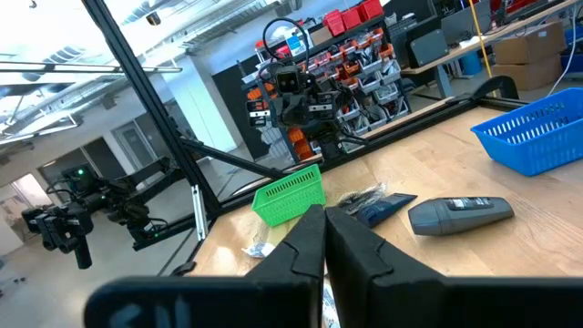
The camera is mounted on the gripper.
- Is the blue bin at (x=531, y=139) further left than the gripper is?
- no
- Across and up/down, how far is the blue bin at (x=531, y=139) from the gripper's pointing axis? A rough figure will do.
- 29 centimetres to the right / 4 centimetres down
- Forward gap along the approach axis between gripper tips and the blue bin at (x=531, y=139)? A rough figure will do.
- 26 centimetres
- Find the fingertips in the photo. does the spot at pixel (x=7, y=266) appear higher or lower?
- lower
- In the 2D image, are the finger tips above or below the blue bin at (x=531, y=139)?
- below
